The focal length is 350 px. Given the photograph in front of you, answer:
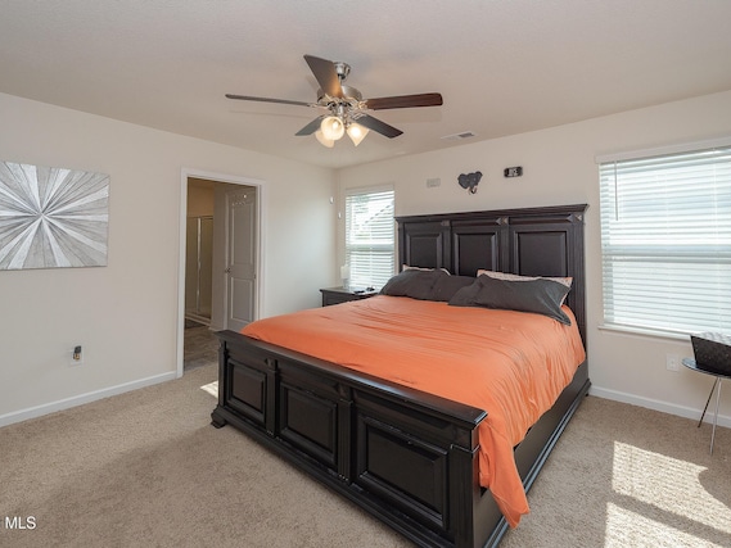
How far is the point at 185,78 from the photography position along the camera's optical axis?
8.44 feet

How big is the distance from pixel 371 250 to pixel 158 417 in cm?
313

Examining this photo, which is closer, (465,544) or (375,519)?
(465,544)

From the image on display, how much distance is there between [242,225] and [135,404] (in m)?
2.81

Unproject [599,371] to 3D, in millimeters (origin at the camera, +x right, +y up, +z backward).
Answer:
(2189, -913, -3179)

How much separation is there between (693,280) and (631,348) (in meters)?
0.73

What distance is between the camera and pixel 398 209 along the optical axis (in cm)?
466

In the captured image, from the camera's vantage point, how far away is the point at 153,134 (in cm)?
361

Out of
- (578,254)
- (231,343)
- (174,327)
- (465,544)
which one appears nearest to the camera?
(465,544)

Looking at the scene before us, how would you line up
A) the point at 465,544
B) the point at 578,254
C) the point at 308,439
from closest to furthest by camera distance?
the point at 465,544 → the point at 308,439 → the point at 578,254

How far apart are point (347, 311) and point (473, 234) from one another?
176 centimetres

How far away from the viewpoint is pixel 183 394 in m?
3.36

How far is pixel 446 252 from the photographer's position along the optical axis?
4058 mm

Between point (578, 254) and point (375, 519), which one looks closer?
point (375, 519)

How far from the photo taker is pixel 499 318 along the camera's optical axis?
2.62 meters

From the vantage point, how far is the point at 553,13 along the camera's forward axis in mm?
1794

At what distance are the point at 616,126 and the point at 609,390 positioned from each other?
7.90ft

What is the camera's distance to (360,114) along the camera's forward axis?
8.06 ft

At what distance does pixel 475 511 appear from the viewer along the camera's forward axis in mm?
1401

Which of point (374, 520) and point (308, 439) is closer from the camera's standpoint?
point (374, 520)

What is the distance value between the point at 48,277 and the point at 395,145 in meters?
3.53

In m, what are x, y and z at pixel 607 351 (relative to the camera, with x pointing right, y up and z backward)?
(2.23, -0.71, -3.14)

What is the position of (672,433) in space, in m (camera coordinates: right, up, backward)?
(2.28, -1.18, -2.50)
